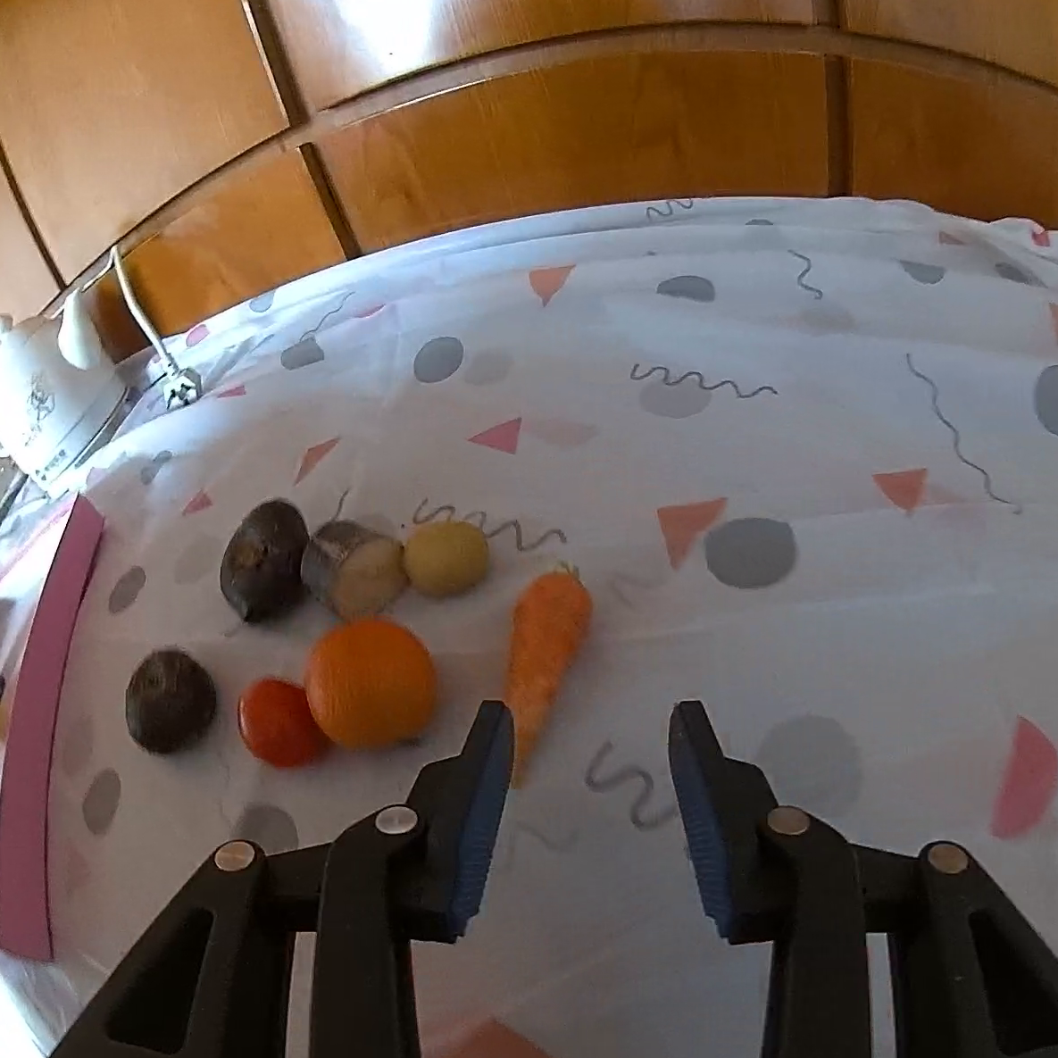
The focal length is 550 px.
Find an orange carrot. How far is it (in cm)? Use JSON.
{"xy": [546, 652], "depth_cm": 15.1}
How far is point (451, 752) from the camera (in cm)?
15.1
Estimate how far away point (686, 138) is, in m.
0.293
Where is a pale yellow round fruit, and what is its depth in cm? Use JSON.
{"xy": [446, 558], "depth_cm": 17.5}
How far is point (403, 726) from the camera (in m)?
0.140
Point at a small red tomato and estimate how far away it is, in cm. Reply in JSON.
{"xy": [277, 722], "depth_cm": 13.9}
